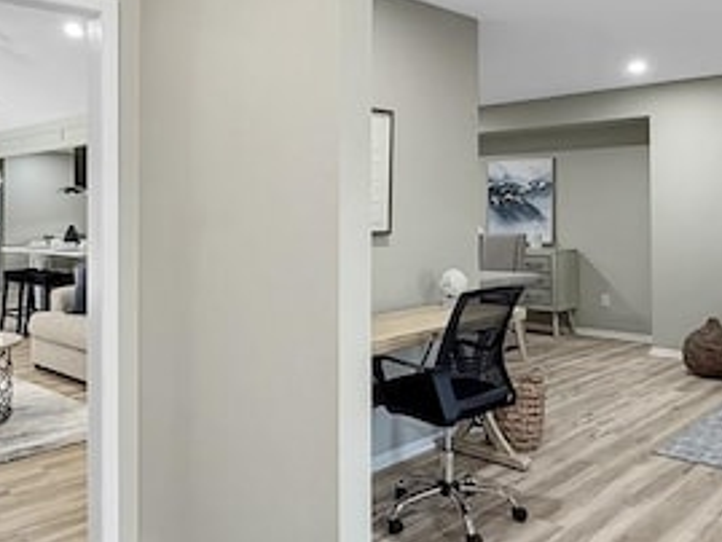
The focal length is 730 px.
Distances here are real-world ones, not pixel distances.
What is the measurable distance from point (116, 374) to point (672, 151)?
5548 mm

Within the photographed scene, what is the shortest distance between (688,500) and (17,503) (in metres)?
3.17

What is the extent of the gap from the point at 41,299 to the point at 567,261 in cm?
638

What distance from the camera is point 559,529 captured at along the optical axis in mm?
3221

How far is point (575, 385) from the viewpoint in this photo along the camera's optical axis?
584 centimetres

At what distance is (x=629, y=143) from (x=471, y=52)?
3.89 m

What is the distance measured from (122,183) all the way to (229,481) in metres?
1.18

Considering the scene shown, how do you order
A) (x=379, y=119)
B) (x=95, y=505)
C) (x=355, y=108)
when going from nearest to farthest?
(x=355, y=108), (x=95, y=505), (x=379, y=119)

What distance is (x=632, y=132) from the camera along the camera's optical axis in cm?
766

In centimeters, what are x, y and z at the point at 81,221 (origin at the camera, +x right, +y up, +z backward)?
(-415, 78, -1071)

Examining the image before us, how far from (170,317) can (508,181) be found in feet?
21.5

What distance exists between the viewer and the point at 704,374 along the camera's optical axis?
5.97 metres

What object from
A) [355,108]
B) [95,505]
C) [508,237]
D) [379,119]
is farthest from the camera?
[508,237]

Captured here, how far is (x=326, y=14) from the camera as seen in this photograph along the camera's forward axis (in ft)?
6.77

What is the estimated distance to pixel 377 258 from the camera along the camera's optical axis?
402 centimetres

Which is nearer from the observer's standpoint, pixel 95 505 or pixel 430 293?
pixel 95 505

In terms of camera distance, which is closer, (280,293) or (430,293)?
(280,293)

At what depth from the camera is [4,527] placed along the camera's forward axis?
10.8ft

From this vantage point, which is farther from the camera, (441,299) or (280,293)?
(441,299)

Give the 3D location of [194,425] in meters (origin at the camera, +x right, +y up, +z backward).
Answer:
(-0.59, -0.53, -2.62)

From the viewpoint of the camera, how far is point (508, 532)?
320cm

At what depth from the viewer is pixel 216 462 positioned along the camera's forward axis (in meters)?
2.54

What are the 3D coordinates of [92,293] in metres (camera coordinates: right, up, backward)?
(-1.05, -0.08, -2.84)
